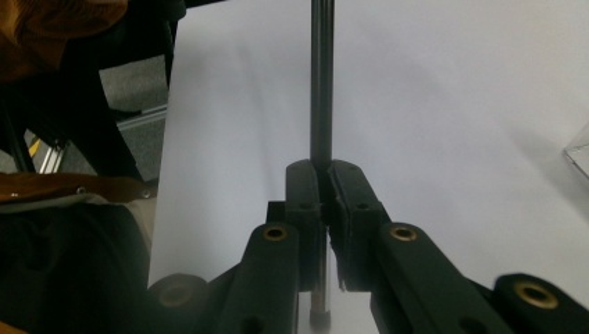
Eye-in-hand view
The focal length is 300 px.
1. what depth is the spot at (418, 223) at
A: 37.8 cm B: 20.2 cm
B: 20.2 cm
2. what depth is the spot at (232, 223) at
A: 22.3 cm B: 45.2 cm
A: 22.3 cm
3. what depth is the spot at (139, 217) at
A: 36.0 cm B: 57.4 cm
A: 36.0 cm
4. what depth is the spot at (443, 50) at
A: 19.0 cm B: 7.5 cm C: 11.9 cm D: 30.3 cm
D: 30.3 cm
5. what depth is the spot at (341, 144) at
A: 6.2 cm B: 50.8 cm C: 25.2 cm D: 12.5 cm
C: 25.2 cm
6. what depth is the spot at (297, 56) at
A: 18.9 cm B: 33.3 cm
B: 33.3 cm
